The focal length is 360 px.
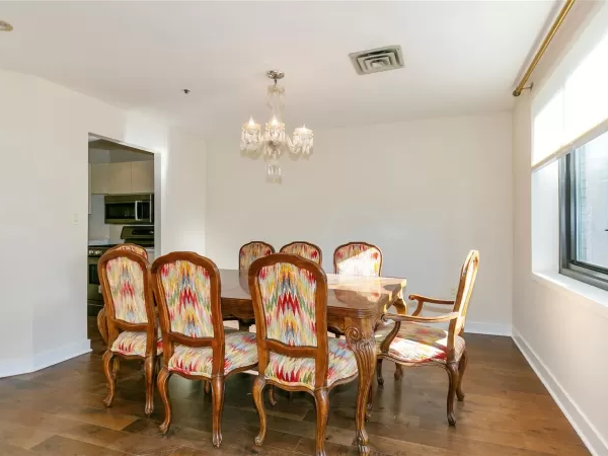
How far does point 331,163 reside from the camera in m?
4.68

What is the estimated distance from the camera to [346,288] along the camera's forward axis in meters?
2.48

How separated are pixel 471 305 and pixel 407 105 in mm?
2331

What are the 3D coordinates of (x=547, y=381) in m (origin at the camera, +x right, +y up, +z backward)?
(1.77, -1.11, -2.64)

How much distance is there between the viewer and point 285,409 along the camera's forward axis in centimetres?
234

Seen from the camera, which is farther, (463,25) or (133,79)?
(133,79)

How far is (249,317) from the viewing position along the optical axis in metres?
2.18

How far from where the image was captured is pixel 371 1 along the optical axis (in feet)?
6.61

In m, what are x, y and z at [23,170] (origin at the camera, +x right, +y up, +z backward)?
(-2.34, 0.48, -3.03)

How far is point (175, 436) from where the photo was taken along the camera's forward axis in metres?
2.04

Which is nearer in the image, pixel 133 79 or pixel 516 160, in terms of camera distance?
pixel 133 79

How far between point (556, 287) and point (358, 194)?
97.9 inches

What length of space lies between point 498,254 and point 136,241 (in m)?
4.65

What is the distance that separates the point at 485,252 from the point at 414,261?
2.53ft

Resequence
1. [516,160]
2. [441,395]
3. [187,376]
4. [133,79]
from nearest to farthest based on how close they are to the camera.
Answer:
[187,376] → [441,395] → [133,79] → [516,160]

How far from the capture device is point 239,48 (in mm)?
2539

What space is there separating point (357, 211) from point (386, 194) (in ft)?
1.37

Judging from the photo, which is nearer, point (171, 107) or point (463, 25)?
point (463, 25)

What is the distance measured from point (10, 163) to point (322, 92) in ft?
8.93

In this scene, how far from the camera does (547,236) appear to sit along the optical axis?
121 inches

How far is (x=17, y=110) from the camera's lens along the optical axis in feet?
9.88

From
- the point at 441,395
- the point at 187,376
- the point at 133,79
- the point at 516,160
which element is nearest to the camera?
the point at 187,376

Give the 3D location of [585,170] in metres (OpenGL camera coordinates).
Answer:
(2.00, 0.41, -2.58)
